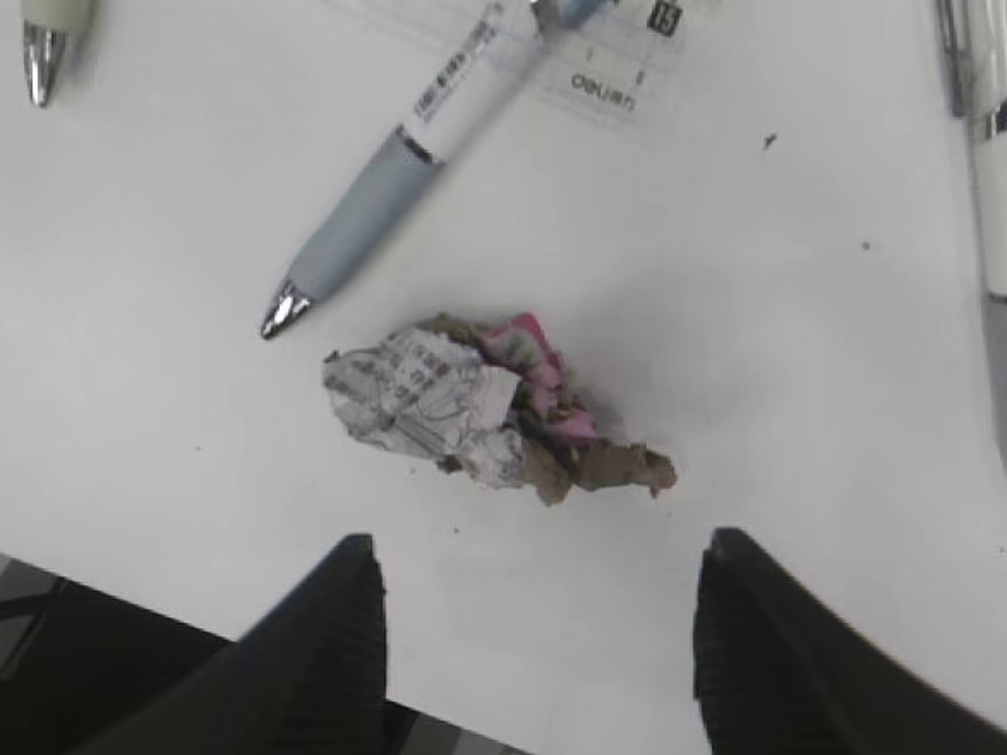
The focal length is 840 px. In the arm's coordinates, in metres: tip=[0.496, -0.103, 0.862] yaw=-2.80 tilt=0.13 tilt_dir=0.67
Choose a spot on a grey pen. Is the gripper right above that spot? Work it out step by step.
Grey pen: pixel (47, 24)
Where the gripper would land: (570, 345)
Error right in the image ≈ -0.101 m
Error up in the image ≈ 0.065 m
Image right, in the arm's axes = (cos(yaw), sin(yaw)) = (cos(-2.80), sin(-2.80)) = (-0.942, -0.335)
Image up, in the arm's axes = (-sin(yaw), cos(yaw)) = (0.335, -0.942)
Move = error right · image right + error up · image up = -0.101 · (-0.942, -0.335) + 0.065 · (0.335, -0.942) = (0.117, -0.027) m
Goal = tip + move = (0.496, -0.103) + (0.117, -0.027) = (0.613, -0.130) m
Distance to move = √(0.117² + (-0.027)²) = 0.120 m
Lined up (within 0.02 m)? 0.120 ≥ 0.02, so no
